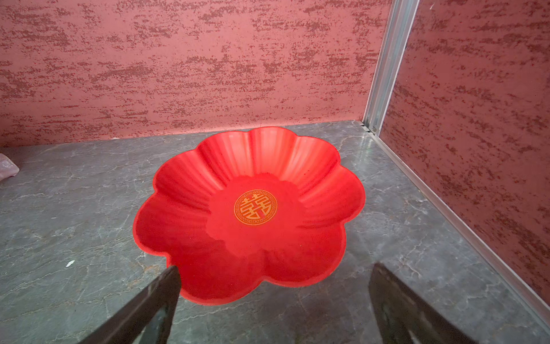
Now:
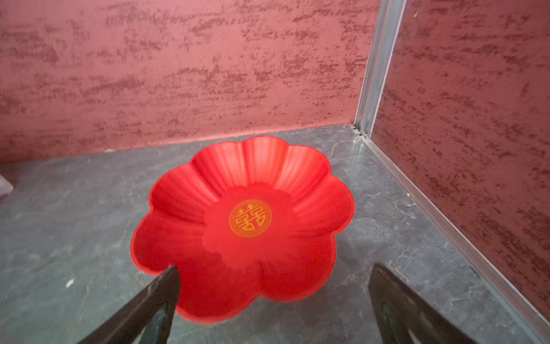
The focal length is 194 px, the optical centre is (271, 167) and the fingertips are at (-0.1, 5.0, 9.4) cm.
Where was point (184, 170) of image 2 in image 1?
[189, 157]
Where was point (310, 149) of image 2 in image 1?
[319, 140]
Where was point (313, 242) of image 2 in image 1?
[320, 233]
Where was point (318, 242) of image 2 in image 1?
[325, 232]
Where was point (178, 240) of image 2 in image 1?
[181, 225]
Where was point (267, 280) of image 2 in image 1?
[272, 268]
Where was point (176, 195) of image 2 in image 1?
[180, 181]
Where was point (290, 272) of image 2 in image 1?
[296, 261]
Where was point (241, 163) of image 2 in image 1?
[248, 153]
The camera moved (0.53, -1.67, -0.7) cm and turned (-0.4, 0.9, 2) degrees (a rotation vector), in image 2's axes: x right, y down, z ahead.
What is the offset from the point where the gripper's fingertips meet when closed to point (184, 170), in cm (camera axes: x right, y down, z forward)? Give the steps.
Match in image 1: (189, 157)
Lens distortion: small
Without the rotation = (189, 157) rotated by (0.4, -0.9, -2) degrees = (185, 159)
Disparity in y = 159 - 170 = -11 px
Pixels from centre = 159 - 167 = -8 px
Depth = (focal length * move down - pixels from centre * move ahead) / disparity = (194 * (-1.67) - (-8) * (-0.7)) / (-11) = (-323.98 - 5.6) / (-11) = -329.58 / (-11) = 30.0 cm
Right of the camera = (x - centre x) * depth / focal length = (184 - 271) * 30.0 / 194 = -13.5 cm
Down from the camera = (y - centre y) * depth / focal length = (170 - 167) * 30.0 / 194 = 0.5 cm
From the fingertips = (right, down, depth) - fingertips = (-13.5, 0.5, 30.0) - (-0.1, 5.0, 9.4) = (-13.4, -4.5, 20.6) cm
If I closed now, would that point be between the fingertips? no
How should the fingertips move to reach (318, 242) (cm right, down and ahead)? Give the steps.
Match in image 1: (325, 232)
Lens distortion: small, but non-square pixels can throw off triangulation
Depth ≈ 20.7 cm
Right of the camera ≈ 5.0 cm
Down from the camera ≈ 7.5 cm
From the fingertips = (right, down, depth) - fingertips = (5.0, 7.5, 20.7) - (-0.1, 5.0, 9.4) = (5.1, 2.5, 11.3) cm
If I closed now, would that point be between the fingertips? no
